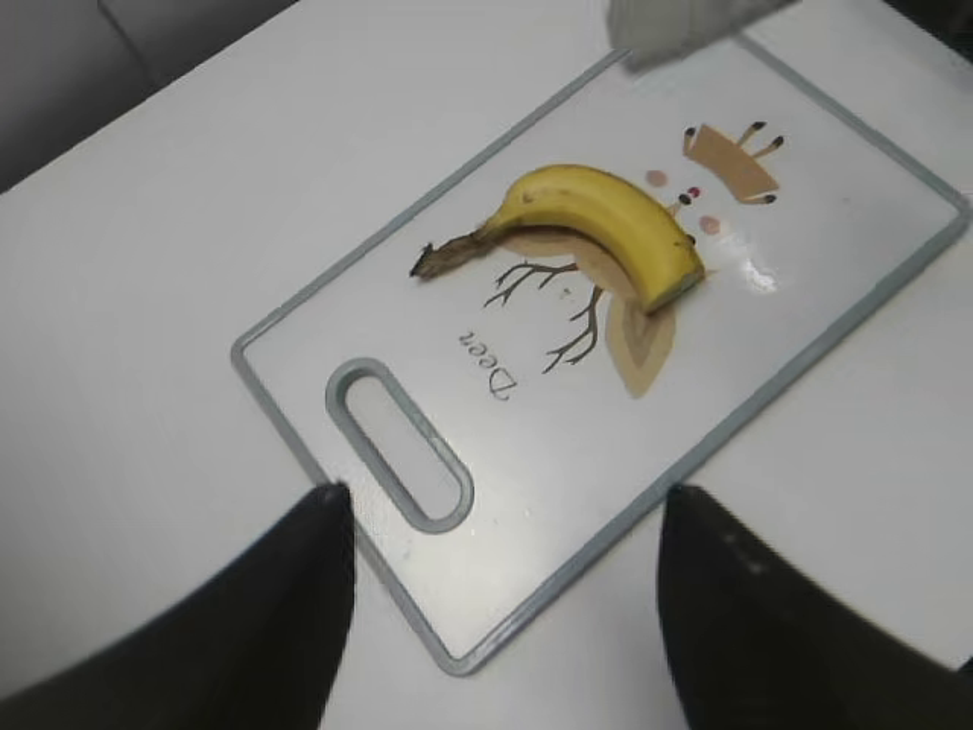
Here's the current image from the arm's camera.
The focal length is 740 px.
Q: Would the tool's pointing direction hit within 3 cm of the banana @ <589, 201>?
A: nope
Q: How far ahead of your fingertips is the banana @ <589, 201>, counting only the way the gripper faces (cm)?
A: ~30.6 cm
